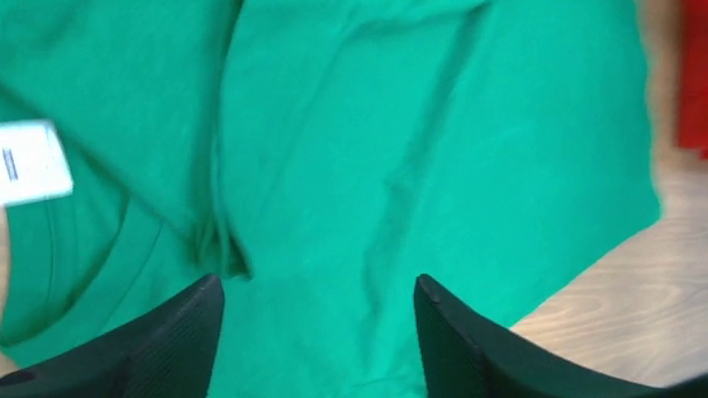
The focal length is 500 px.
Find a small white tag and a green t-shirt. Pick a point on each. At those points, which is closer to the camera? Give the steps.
Small white tag: pixel (24, 155), depth ≈ 21.7 cm
Green t-shirt: pixel (323, 108), depth ≈ 30.9 cm
Depths: 21.7 < 30.9
Answer: small white tag
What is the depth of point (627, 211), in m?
0.517
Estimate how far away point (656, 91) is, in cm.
54.6
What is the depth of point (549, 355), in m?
0.085
